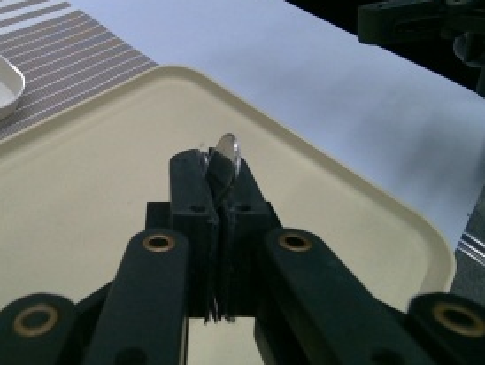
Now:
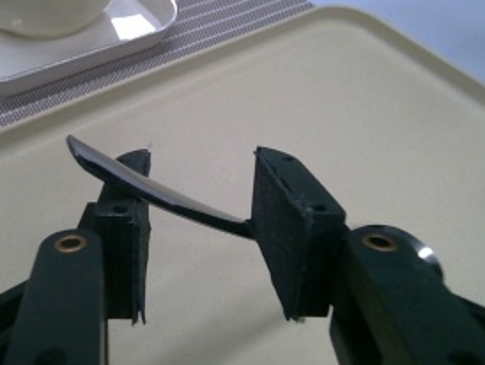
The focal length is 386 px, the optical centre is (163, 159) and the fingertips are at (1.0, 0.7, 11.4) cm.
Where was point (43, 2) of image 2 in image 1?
out of view
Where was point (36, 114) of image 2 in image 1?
out of view
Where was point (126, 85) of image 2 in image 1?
out of view
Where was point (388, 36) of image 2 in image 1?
[212, 87]
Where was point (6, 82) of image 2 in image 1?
out of view
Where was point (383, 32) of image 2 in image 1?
[208, 85]
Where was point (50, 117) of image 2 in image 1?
out of view
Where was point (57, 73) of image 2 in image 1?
out of view
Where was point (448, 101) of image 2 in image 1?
[256, 137]
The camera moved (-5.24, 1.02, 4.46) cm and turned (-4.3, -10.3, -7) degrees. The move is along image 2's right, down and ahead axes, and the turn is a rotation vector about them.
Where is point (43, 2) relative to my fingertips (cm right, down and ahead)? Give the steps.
Same point in image 1: out of view, so can't triangulate
Estimated depth: about 20.6 cm
Right of the camera = (x - centre x) * depth / focal length = (43 - 163) * 20.6 / 386 = -6.4 cm
Down from the camera = (y - centre y) * depth / focal length = (2 - 159) * 20.6 / 386 = -8.4 cm
From the fingertips = (right, down, depth) - fingertips = (-6.4, -8.4, 20.6) - (1.0, 0.7, 11.4) = (-7.4, -9.1, 9.2) cm
If I closed now, would that point be between the fingertips? no
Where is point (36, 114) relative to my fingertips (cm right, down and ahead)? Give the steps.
Same point in image 1: out of view, so can't triangulate
Estimated depth: about 19.3 cm
Right of the camera = (x - centre x) * depth / focal length = (36 - 163) * 19.3 / 386 = -6.3 cm
Down from the camera = (y - centre y) * depth / focal length = (114 - 159) * 19.3 / 386 = -2.2 cm
From the fingertips = (right, down, depth) - fingertips = (-6.3, -2.2, 19.3) - (1.0, 0.7, 11.4) = (-7.3, -2.9, 7.9) cm
If I closed now, would that point be between the fingertips? no
